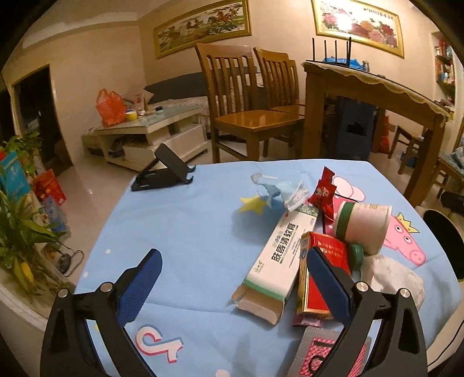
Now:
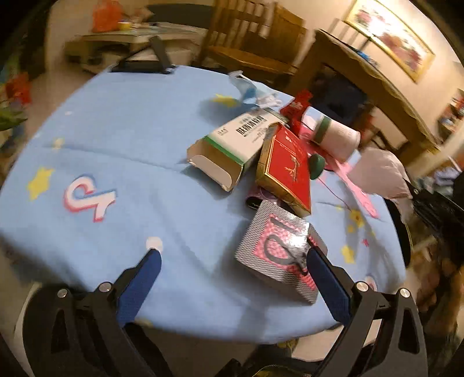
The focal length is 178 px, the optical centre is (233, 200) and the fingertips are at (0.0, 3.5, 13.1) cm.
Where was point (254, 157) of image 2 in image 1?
[294, 281]
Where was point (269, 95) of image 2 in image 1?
[296, 193]
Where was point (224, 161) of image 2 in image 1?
[267, 301]
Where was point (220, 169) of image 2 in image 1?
[264, 309]
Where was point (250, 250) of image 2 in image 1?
[297, 372]
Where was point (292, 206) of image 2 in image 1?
[335, 318]
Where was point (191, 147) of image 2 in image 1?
[235, 293]
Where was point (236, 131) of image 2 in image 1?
[272, 260]
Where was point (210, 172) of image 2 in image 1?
[256, 312]
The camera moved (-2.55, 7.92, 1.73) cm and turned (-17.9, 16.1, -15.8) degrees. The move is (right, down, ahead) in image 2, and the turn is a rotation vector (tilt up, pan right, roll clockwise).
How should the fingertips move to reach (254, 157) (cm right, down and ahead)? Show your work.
In image 1: (294, 281)
Lens distortion: too large to triangulate
Depth ~ 17.3 cm
Right of the camera = (x - centre x) * depth / focal length = (254 - 233) * 17.3 / 178 = 2.0 cm
Down from the camera = (y - centre y) * depth / focal length = (157 - 200) * 17.3 / 178 = -4.2 cm
From the fingertips = (right, down, depth) - fingertips = (2.0, -4.2, 17.3) - (0.0, 3.5, 13.1) = (2.0, -7.7, 4.2) cm
Would the fingertips close on that exact spot? no
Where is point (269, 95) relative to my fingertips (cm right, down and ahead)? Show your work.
In image 1: (296, 193)
Lens distortion: too large to triangulate
Depth ~ 20.9 cm
Right of the camera ~ 4.9 cm
Down from the camera ~ -14.3 cm
From the fingertips = (right, down, depth) - fingertips = (4.9, -14.3, 20.9) - (0.0, 3.5, 13.1) = (4.9, -17.8, 7.8) cm
Would the fingertips close on that exact spot? no
